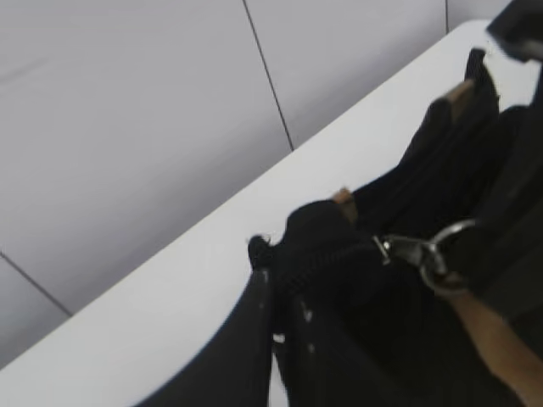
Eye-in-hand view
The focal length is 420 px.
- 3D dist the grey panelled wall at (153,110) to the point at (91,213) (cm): 15.2
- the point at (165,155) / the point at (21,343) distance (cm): 30.7
